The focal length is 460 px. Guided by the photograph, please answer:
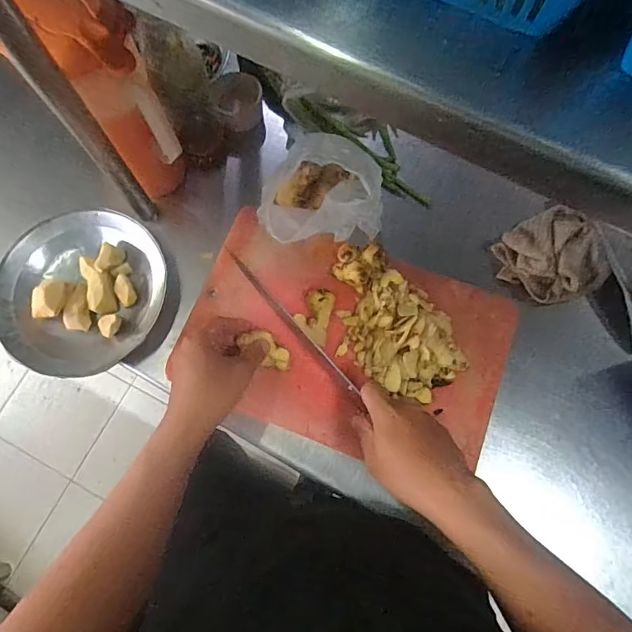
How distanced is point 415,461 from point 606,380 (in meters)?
0.28

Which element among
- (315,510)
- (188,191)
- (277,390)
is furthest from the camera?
(188,191)

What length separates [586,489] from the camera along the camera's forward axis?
0.50 meters

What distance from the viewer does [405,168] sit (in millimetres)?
601

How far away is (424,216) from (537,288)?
164mm

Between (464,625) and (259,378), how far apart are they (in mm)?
296

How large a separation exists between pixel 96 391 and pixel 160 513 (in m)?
1.06

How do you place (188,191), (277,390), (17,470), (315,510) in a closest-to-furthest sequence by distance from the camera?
(315,510)
(277,390)
(188,191)
(17,470)

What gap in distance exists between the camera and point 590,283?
20.79 inches

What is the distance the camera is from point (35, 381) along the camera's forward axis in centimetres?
129.4

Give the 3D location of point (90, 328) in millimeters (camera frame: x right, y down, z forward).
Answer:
(-261, 14, 528)

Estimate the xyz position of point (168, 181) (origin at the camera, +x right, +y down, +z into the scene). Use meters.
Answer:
(-0.186, -0.170, 0.576)

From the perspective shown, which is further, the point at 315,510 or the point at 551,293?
the point at 551,293

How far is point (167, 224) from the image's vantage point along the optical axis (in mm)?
598

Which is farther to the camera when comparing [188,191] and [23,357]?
[188,191]

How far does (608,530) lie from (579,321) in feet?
0.75

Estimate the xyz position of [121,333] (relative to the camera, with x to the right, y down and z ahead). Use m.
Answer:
(-0.230, 0.021, 0.539)

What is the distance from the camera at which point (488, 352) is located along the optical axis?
52.4 centimetres

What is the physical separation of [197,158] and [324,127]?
0.557 feet

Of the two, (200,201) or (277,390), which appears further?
(200,201)

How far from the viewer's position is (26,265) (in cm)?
53.7

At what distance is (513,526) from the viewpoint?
0.36 metres

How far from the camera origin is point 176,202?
0.59m
